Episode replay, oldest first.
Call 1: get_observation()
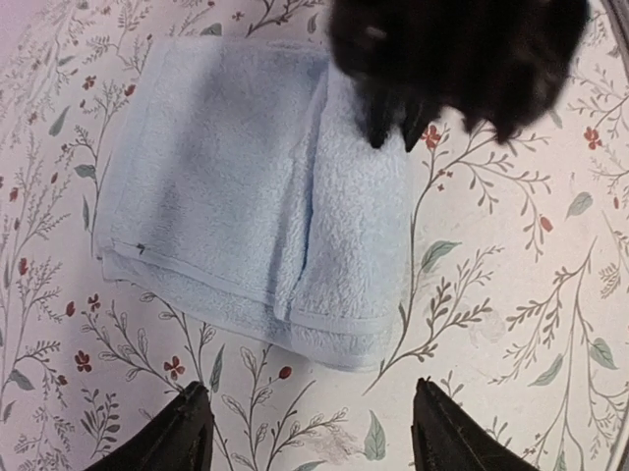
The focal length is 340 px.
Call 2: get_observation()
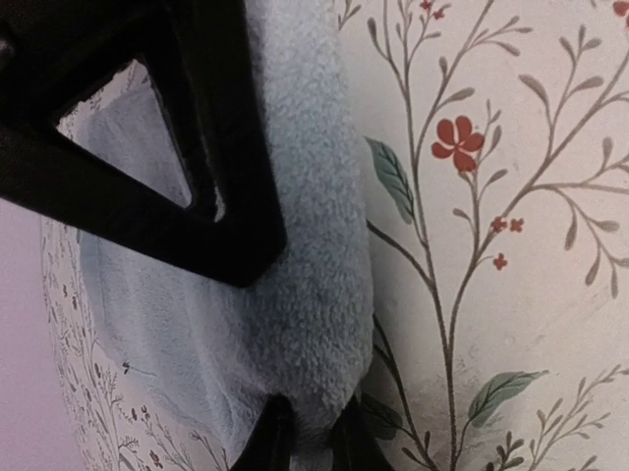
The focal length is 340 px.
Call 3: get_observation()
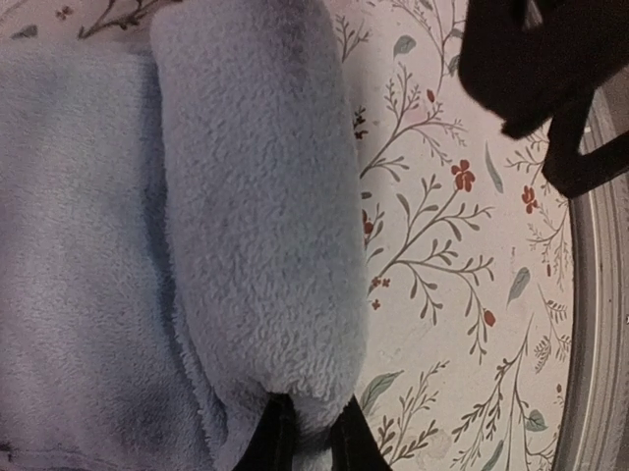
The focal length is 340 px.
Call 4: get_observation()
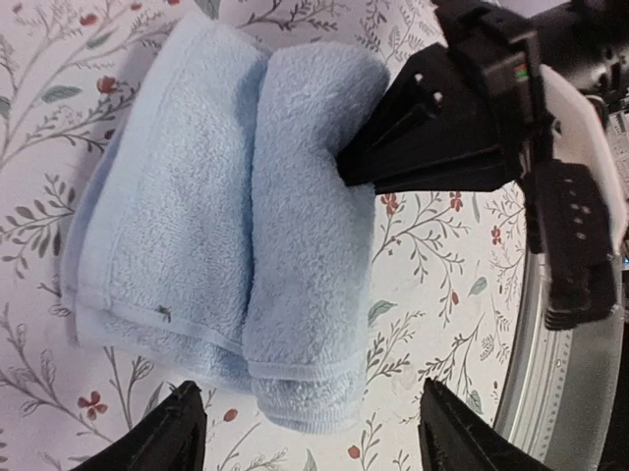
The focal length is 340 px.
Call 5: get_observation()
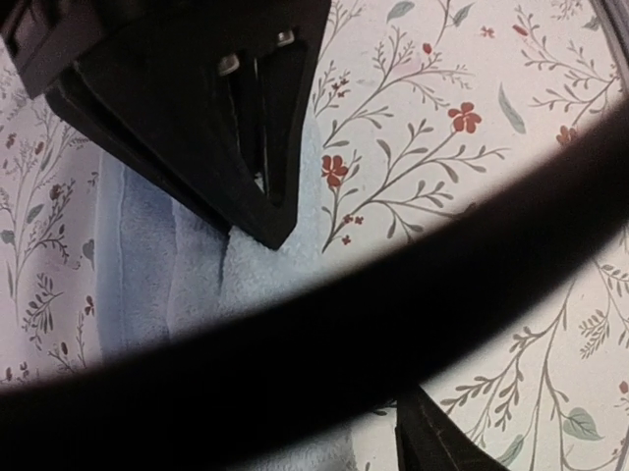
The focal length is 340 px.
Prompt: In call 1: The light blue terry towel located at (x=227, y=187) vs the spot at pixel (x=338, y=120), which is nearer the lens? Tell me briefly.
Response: Should be the spot at pixel (x=338, y=120).

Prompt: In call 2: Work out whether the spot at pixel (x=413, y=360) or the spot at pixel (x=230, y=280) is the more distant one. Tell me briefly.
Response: The spot at pixel (x=413, y=360) is the more distant one.

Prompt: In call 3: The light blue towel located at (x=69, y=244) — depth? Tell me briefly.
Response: Roughly 0.095 metres from the viewpoint.

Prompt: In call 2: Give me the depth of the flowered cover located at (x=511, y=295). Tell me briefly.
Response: Its depth is about 0.076 metres.

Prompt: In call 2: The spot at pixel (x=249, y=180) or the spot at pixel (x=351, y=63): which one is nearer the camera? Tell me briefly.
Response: The spot at pixel (x=249, y=180) is closer to the camera.

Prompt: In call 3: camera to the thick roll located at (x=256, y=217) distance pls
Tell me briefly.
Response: It's roughly 0.094 metres from the lens.

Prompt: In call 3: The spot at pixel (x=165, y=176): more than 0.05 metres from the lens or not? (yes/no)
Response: yes

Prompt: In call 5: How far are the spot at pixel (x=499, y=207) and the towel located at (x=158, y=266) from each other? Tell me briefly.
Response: Straight line: 0.162 metres.

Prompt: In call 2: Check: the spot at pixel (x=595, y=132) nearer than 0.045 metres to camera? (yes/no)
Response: no

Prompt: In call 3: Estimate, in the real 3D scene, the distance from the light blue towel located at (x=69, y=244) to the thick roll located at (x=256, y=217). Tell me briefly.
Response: Just about 0.068 metres.

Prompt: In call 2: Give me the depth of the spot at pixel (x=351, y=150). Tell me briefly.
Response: Looks like 0.096 metres.

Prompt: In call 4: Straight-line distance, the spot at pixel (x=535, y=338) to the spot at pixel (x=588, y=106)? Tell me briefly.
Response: Looks like 0.293 metres.

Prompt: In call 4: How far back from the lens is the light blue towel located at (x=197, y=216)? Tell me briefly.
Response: I'd say 0.142 metres.

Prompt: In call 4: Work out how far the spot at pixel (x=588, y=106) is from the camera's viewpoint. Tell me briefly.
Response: Depth: 0.085 metres.

